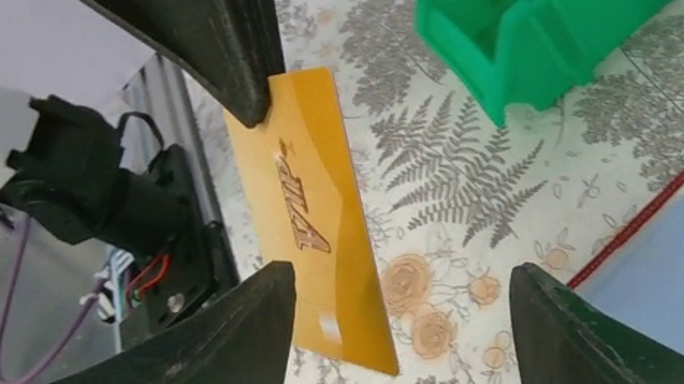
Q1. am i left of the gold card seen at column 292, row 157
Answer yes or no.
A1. No

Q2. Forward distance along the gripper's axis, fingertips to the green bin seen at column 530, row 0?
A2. 20.2 cm

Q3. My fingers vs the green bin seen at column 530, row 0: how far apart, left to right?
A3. 6.4 cm right

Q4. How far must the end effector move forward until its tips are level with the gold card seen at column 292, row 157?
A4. 3.7 cm

